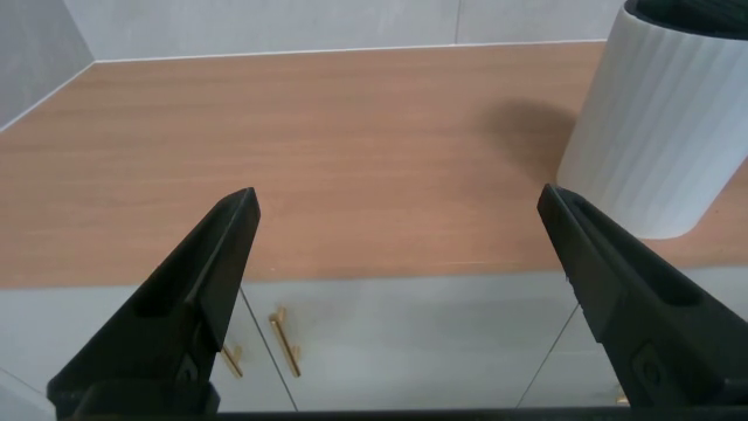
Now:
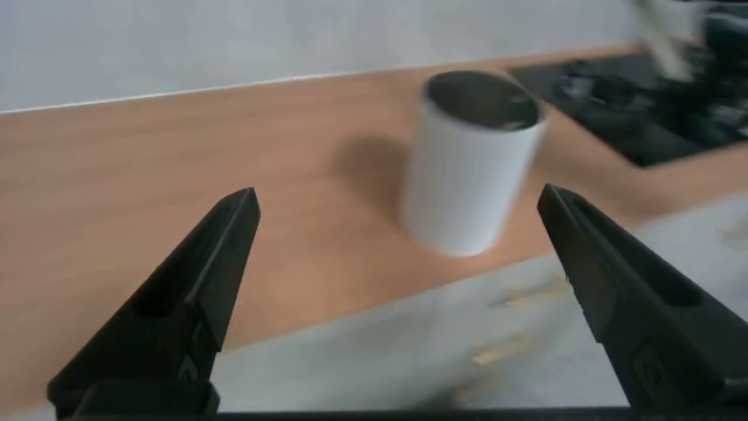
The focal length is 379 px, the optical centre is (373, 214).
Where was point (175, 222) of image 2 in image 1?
[306, 154]
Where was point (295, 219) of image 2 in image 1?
[427, 167]
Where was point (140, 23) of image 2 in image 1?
out of view
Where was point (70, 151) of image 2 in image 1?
[231, 89]
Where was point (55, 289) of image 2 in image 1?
[192, 193]
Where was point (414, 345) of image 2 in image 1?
[541, 354]
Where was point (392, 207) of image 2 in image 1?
[545, 172]
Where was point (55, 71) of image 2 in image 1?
[234, 25]
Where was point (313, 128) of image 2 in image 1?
[461, 88]
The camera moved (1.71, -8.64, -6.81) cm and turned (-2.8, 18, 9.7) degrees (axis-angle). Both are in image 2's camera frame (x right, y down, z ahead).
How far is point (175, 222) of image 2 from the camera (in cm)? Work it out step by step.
Same point in image 1: (306, 154)
Lens distortion: small
With the camera's turn undone = (306, 154) rotated by (2.8, -18, -9.7) degrees = (158, 151)
Parallax in y = 151 - 222 = -71 px
Pixels from centre = 151 - 214 = -63 px
Depth = (focal length * move down - pixels from centre * move ahead) / parallax = (379 * (-8.64) - (-63) * (-6.81)) / (-71) = (-3274.56 - 429.03) / (-71) = -3703.59 / (-71) = 52.2 cm
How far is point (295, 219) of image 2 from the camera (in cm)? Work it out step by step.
Same point in image 1: (427, 167)
Lens distortion: small
With the camera's turn undone = (427, 167) rotated by (2.8, -18, -9.7) degrees = (297, 149)
Parallax in y = 149 - 219 = -70 px
Pixels from centre = 149 - 214 = -65 px
Depth = (focal length * move down - pixels from centre * move ahead) / parallax = (379 * (-8.64) - (-65) * (-6.81)) / (-70) = (-3274.56 - 442.65) / (-70) = -3717.21 / (-70) = 53.1 cm
